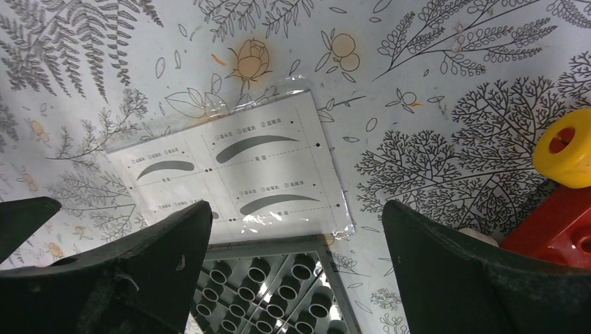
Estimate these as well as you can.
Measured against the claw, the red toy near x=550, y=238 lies right.
